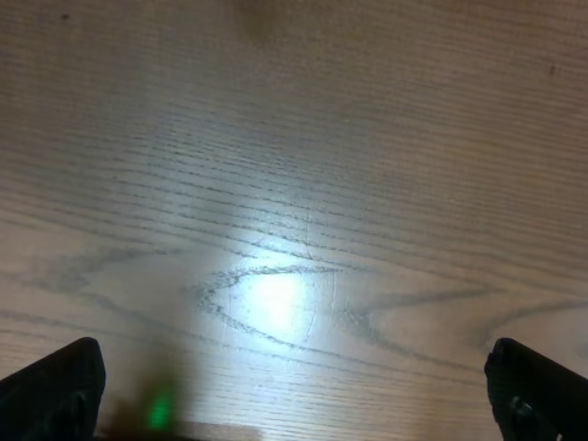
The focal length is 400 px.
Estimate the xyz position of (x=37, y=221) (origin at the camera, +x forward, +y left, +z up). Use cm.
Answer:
(24.8, 16.2, 0.0)

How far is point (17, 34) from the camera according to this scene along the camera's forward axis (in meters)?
0.203

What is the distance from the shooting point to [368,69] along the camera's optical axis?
0.218 m

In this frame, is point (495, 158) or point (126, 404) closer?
point (495, 158)

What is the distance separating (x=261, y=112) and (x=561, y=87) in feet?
0.562

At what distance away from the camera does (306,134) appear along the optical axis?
0.760ft

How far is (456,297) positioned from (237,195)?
17.2 cm

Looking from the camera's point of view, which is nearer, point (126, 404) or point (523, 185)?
point (523, 185)

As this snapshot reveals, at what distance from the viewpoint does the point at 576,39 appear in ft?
0.704

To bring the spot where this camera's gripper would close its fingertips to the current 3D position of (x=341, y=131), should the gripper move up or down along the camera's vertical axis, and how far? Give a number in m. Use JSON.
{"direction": "up", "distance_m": 0.086}

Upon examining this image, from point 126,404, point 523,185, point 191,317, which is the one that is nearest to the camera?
point 523,185

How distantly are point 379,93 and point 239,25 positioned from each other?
0.275ft

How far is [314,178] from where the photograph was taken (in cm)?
24.3

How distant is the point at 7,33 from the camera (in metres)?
0.203

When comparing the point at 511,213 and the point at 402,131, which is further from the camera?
the point at 511,213

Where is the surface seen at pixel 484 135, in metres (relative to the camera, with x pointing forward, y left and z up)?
(0.236, -0.113, 0.051)

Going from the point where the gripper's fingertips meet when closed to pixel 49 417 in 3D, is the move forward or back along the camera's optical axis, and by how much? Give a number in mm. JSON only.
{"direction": "back", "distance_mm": 19}

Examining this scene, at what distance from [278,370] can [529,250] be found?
0.202 metres

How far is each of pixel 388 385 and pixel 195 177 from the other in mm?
224

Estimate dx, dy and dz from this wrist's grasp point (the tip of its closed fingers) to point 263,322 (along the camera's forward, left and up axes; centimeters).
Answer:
(19.4, 2.0, -4.0)

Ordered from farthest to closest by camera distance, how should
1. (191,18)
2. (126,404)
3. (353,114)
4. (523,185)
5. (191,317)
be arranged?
1. (126,404)
2. (191,317)
3. (523,185)
4. (353,114)
5. (191,18)

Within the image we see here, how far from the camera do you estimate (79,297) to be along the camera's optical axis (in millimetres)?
273

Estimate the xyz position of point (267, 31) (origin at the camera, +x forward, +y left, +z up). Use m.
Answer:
(0.208, 0.014, 0.099)

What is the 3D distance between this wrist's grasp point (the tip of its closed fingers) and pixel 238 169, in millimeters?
161

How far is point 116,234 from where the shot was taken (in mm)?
254

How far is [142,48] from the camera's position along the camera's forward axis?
0.684 ft

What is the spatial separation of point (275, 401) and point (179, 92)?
24.7 centimetres
